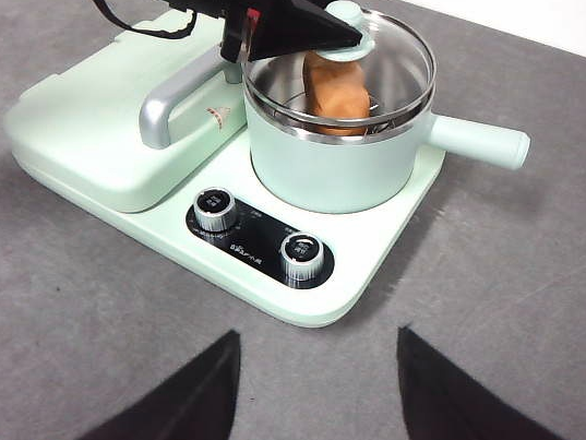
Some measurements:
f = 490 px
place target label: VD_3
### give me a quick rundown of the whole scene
A pale green countertop cooker sits on a grey surface, with a pot on the right side and a covered section with a silver handle on the left. A black gripper reaches in from the top, at an orange-brown item and a pale green round piece at the pot. Two blurry dark fingertips show at the bottom edge.

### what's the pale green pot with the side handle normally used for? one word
Cooking

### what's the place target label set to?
VD_3

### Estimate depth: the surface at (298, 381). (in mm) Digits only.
383

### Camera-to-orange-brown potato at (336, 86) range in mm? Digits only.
397

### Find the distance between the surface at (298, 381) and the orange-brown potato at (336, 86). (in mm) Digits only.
236

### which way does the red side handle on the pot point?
Handle is pale green, not red; it points right.

